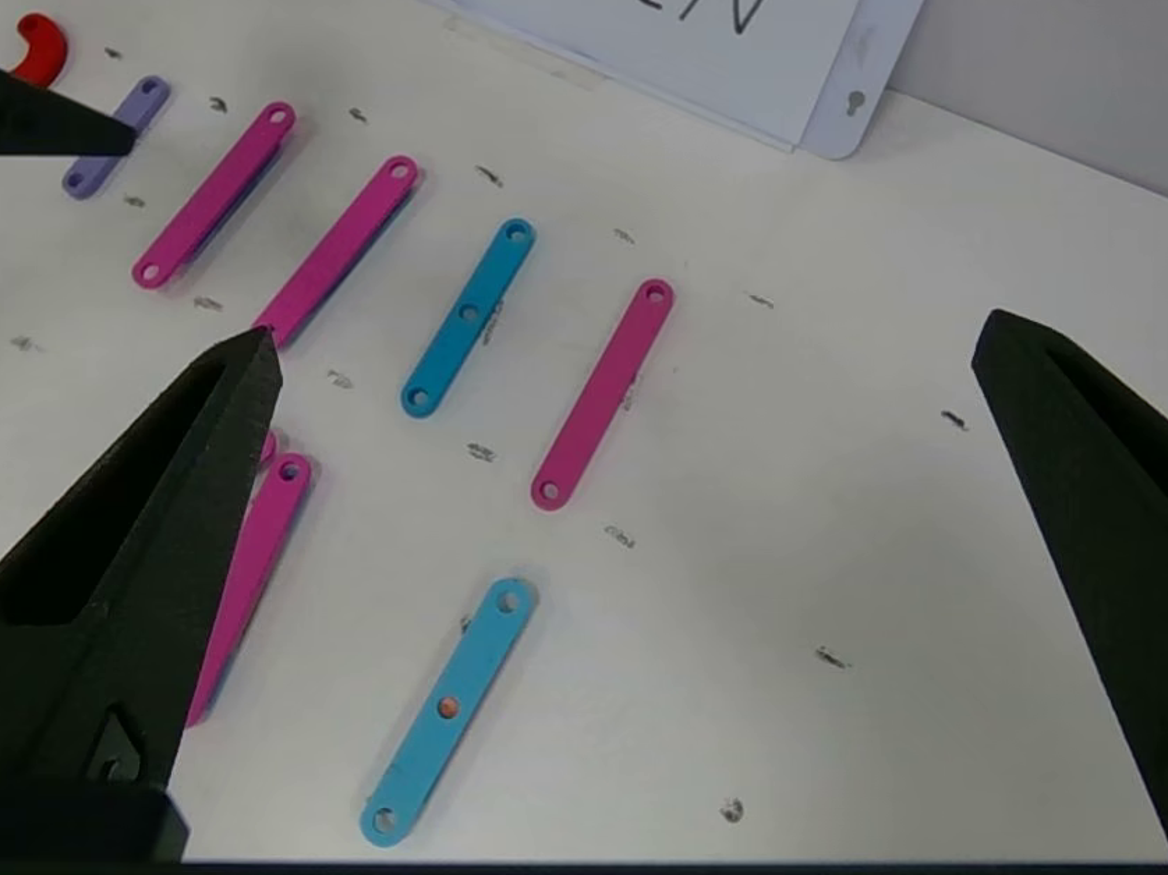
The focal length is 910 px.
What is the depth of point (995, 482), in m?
0.41
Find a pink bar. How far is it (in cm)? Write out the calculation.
Pixel: (219, 194)
Edges: (143, 286), (290, 106)
Size in the image = √((290 - 143)² + (286 - 106)²) = 232 px
Physical size ≈ 12.9 cm
Depth = focal length · physical size / size in the image = 910 · 12.9 / 232 = 50.6 cm
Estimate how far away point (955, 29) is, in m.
0.44
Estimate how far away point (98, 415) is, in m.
0.46
